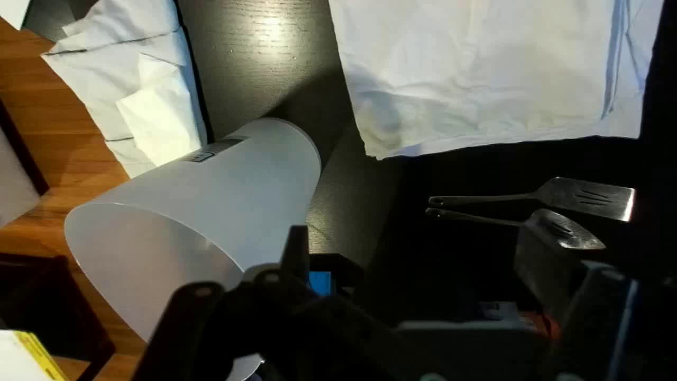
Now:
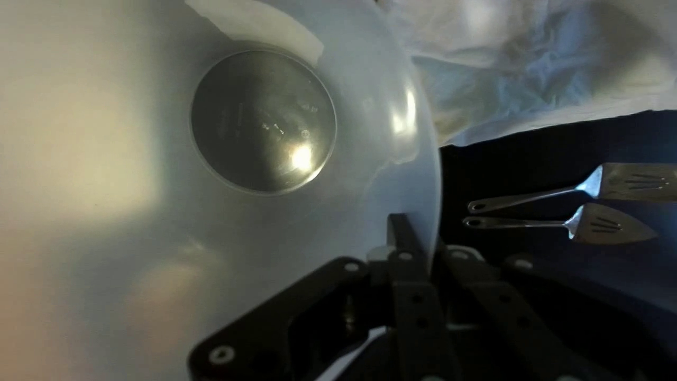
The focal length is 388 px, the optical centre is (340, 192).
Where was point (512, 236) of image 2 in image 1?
[471, 228]
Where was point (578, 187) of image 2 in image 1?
[532, 195]
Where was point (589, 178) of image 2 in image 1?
[541, 188]
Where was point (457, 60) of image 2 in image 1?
[403, 92]
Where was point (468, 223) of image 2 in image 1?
[430, 213]
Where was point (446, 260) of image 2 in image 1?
on the gripper
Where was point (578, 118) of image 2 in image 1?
[518, 139]
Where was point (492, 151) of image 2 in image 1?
[446, 159]
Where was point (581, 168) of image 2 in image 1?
[534, 179]
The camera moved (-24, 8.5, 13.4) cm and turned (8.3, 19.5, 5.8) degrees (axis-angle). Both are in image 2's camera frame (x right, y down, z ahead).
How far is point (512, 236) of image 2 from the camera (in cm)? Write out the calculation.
Same point in image 1: (471, 228)
Lens distortion: small
With the camera's turn undone = (471, 228) rotated by (-8.3, -19.5, -5.8) degrees = (341, 276)
Shift in x = 341 - 512 = -171 px
Pixels from centre = 341 - 340 = 1 px
Depth = (focal length · move right - pixels from centre · move ahead) / shift = (388 · (-24) - 1 · 13.4) / (-171) = (-9312 - 13.4) / (-171) = -9325.4 / (-171) = 54.5 cm
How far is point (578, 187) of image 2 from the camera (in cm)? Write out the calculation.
Same point in image 1: (532, 195)
Lens distortion: small
With the camera's turn undone = (532, 195) rotated by (-8.3, -19.5, -5.8) degrees = (389, 238)
Shift in x = 389 - 578 = -189 px
Pixels from centre = 389 - 340 = 49 px
Depth = (focal length · move right - pixels from centre · move ahead) / shift = (388 · (-24) - 49 · 13.4) / (-189) = (-9312 - 656.6) / (-189) = -9968.6 / (-189) = 52.7 cm
